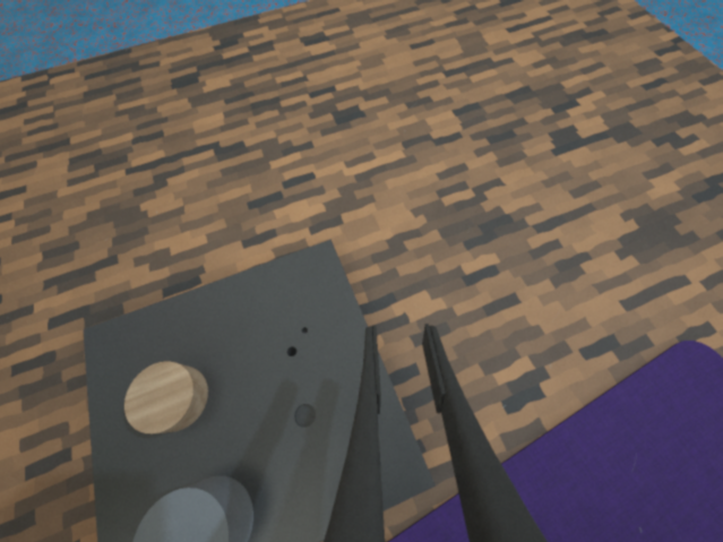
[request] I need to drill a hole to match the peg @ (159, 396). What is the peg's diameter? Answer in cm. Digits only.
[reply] 3.7
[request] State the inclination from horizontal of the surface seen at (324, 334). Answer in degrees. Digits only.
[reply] 0
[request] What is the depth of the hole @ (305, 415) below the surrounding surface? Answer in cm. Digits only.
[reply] 0.4
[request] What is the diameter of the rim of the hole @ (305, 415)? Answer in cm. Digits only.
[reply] 1.3
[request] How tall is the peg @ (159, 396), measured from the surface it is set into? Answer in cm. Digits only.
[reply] 1.8
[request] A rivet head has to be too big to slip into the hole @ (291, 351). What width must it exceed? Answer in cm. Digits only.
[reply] 0.6
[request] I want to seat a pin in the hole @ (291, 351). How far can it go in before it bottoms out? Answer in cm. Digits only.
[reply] 1.0
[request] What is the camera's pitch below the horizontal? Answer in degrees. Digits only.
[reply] 66
